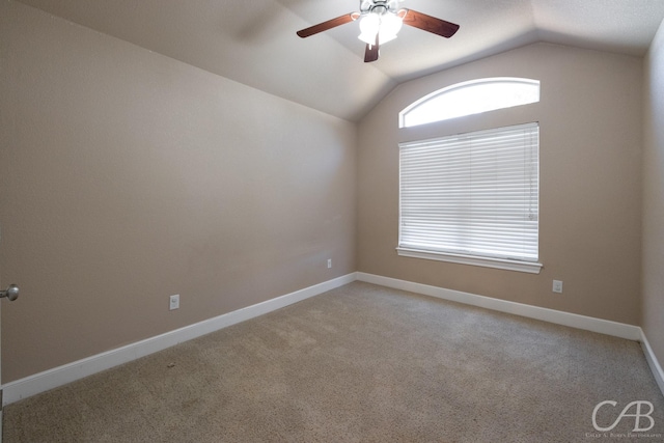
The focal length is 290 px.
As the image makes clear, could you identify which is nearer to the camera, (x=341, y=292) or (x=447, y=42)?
(x=447, y=42)

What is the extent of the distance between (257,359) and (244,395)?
1.42 feet

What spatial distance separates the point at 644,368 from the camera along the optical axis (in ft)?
7.00

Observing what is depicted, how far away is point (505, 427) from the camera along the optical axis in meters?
1.59

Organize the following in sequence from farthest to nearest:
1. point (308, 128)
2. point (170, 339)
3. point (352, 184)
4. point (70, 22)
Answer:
point (352, 184) > point (308, 128) > point (170, 339) > point (70, 22)

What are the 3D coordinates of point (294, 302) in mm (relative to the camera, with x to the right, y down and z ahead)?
(-463, 990, 3588)

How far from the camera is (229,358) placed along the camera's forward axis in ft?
7.63

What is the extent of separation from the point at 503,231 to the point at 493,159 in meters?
0.82

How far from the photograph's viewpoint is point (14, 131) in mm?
1800

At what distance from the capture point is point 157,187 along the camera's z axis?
7.92 ft

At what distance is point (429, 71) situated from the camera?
358 cm

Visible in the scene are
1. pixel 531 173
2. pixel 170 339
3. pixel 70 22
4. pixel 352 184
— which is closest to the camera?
pixel 70 22

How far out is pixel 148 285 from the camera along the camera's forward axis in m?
2.40

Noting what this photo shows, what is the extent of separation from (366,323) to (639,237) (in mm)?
2517

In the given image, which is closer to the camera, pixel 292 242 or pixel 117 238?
pixel 117 238

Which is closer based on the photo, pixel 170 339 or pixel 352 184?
pixel 170 339

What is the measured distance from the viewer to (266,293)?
10.8ft

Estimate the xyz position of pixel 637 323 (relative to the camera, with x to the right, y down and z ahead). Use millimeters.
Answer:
(2682, 892, 2574)

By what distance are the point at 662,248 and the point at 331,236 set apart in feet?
10.1

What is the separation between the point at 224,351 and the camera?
2.44 m

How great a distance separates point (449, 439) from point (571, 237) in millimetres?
2376

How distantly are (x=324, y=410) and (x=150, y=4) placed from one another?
2.91 meters

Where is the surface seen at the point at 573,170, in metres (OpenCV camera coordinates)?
(2.31, -0.49, 2.81)
